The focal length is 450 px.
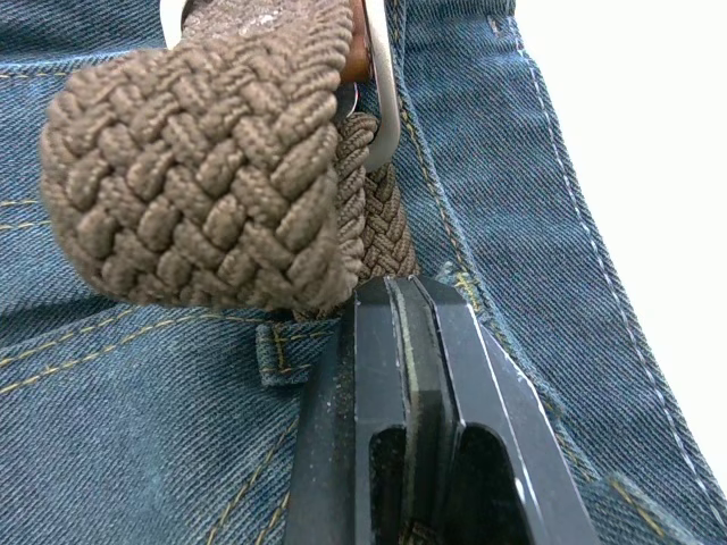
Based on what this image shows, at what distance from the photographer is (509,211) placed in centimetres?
10.5

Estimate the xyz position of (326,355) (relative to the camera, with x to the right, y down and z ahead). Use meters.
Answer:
(-0.005, 0.013, 0.068)

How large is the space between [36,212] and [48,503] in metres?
0.062

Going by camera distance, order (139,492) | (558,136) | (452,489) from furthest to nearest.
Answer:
(558,136) → (139,492) → (452,489)

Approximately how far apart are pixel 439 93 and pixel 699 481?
98mm

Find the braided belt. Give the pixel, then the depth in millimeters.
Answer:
(203, 159), 58 millimeters

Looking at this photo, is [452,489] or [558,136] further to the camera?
[558,136]

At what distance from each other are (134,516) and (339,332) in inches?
2.22

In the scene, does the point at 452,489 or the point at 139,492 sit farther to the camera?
the point at 139,492

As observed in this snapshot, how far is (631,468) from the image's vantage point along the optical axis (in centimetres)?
8.4

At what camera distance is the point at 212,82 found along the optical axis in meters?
0.061

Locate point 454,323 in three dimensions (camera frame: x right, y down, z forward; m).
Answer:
(0.014, 0.008, 0.067)

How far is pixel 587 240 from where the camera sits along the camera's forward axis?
10.3 cm

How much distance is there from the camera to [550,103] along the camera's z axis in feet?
0.369

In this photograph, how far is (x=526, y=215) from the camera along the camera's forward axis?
0.105m

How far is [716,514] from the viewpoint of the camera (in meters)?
0.079

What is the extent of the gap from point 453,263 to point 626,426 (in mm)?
47

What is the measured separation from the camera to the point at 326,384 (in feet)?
0.206
